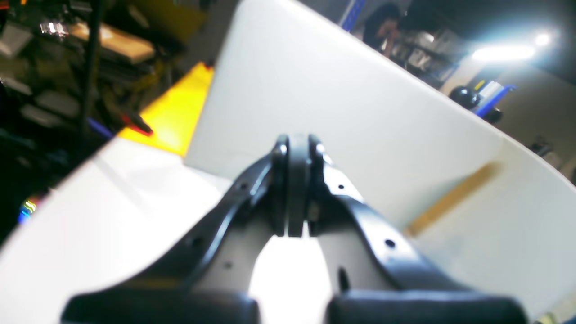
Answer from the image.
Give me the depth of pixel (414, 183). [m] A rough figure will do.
Approximately 0.71 m.
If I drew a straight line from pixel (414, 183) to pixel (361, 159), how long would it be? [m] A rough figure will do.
roughly 0.20 m
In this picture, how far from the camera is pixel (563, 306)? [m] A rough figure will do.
Pixel (563, 306) sits about 0.53 m away.
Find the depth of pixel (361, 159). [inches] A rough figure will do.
Around 25 in.
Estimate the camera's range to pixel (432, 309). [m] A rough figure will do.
I'd say 0.04 m.
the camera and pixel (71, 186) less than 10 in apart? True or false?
False.
